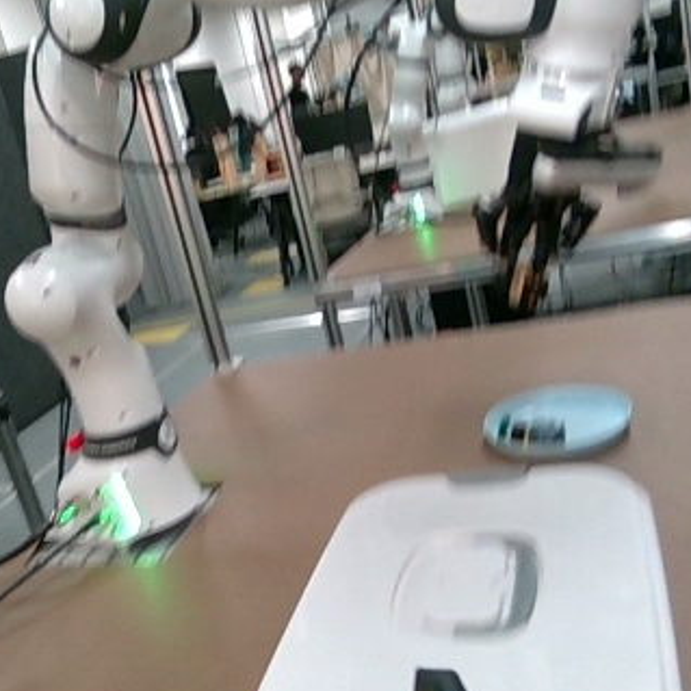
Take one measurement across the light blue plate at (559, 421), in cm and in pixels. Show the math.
Real span ≈ 17.9 cm
Opposite edges: (484, 423), (629, 423)
Apparent span = 629 - 484 = 145 px
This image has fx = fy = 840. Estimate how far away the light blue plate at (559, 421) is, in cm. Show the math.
Depth = focal length · real span / apparent span = 840 · 17.9 / 145 = 103.7 cm
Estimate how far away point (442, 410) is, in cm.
126.0
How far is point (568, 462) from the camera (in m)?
1.01
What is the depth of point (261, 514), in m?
1.08
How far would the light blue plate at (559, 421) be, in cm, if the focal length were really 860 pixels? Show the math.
Depth = focal length · real span / apparent span = 860 · 17.9 / 145 = 106.2 cm
